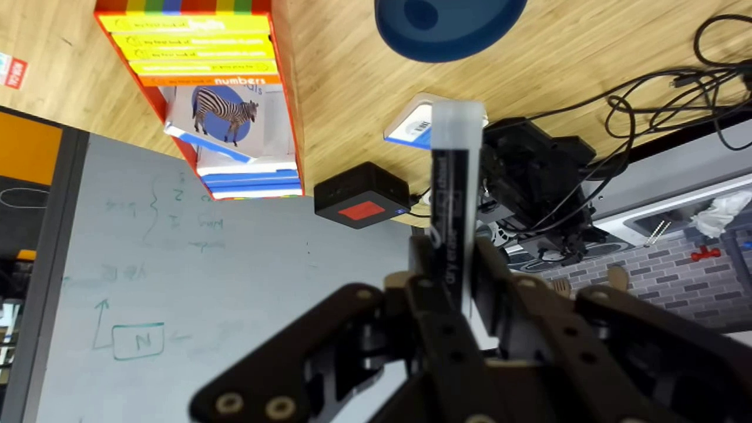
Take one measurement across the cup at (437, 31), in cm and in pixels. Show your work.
Physical span ≈ 8.2 cm
Edge pixels: (379, 31), (507, 31)
Span in pixels = 507 - 379 = 128 px
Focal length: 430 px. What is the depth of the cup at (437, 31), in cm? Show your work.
Distance from the camera = focal length * physical span / span in pixels = 430 * 8.2 / 128 = 27.5 cm
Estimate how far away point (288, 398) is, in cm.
8.5
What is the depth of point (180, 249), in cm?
116.5
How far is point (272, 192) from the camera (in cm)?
52.2
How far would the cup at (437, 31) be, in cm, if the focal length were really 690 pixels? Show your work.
Distance from the camera = focal length * physical span / span in pixels = 690 * 8.2 / 128 = 44.2 cm
